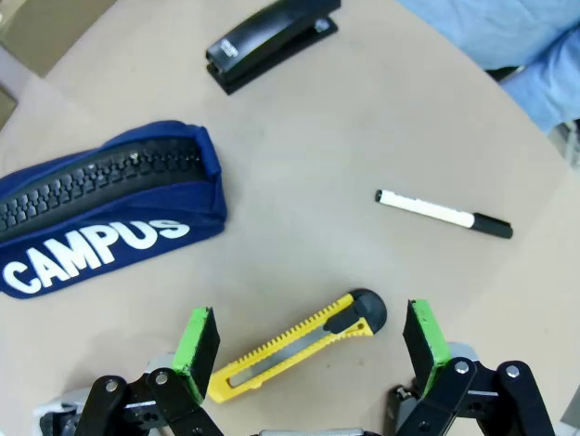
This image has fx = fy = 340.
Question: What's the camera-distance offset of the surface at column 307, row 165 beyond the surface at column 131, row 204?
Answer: about 91 mm

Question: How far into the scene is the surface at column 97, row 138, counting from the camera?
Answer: about 241 mm

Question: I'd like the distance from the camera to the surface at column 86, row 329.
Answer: about 222 mm

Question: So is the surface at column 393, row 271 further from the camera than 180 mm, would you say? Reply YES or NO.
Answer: YES

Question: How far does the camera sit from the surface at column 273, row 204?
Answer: about 250 mm

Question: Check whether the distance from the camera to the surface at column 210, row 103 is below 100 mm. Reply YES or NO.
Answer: NO

